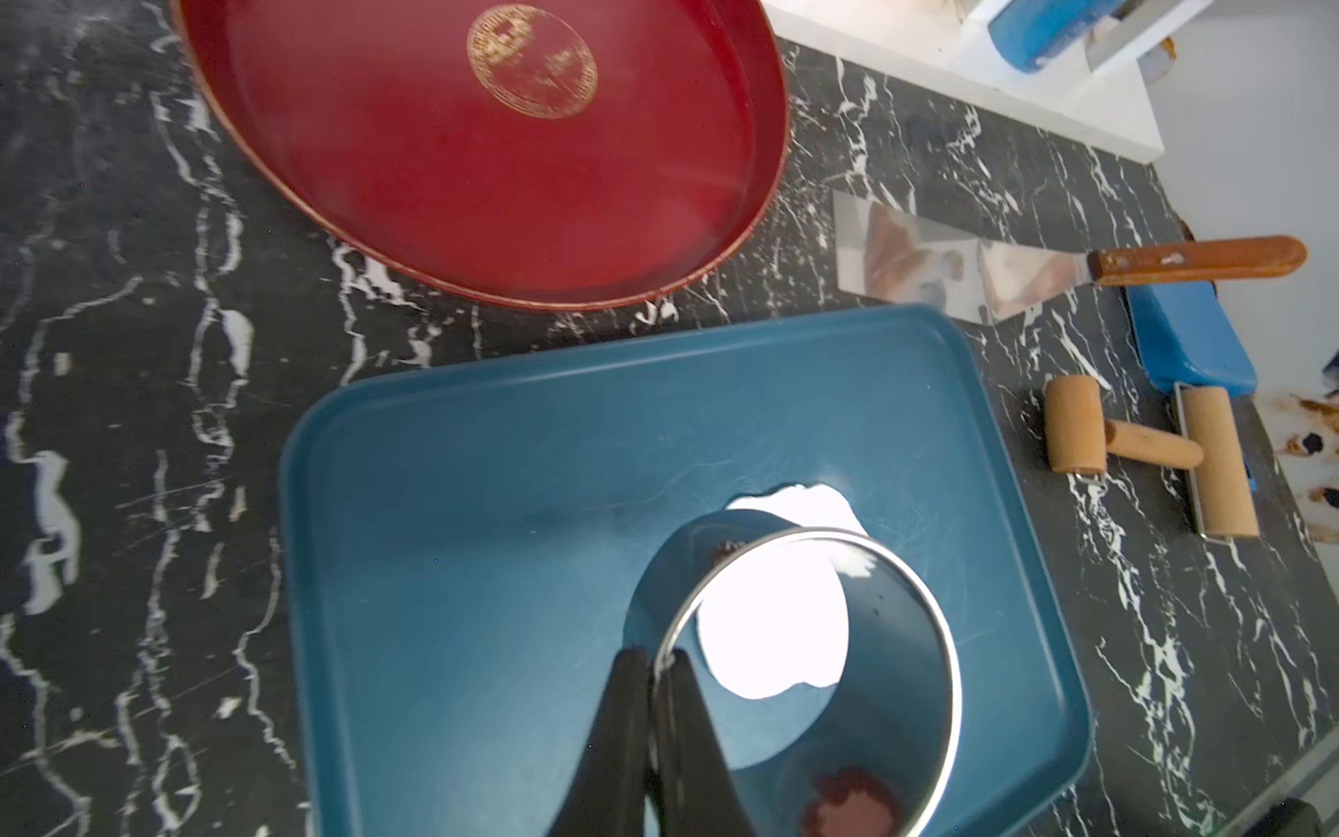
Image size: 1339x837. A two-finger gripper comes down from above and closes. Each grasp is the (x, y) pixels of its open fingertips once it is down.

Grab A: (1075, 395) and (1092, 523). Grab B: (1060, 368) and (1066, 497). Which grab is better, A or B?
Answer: B

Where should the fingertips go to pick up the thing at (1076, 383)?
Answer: [[1042, 363], [1080, 497]]

